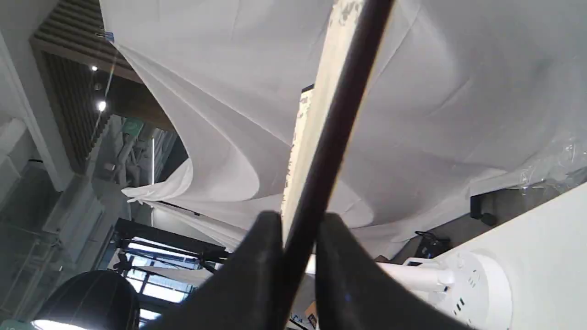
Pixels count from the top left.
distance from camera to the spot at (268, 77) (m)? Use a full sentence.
The z-distance from the camera to the spot at (268, 77) is 1.53 m.

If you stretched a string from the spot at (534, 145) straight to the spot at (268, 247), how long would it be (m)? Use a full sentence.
The spot at (268, 247) lies at a distance from the spot at (534, 145) of about 1.63 m.

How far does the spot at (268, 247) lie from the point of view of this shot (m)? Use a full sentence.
In camera coordinates, the spot at (268, 247) has a depth of 0.09 m.

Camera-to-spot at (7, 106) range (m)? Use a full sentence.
From the viewpoint of this photo, the spot at (7, 106) is 3.48 m away.

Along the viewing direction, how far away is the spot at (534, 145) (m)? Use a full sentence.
The camera sees the spot at (534, 145) at a depth of 1.49 m.

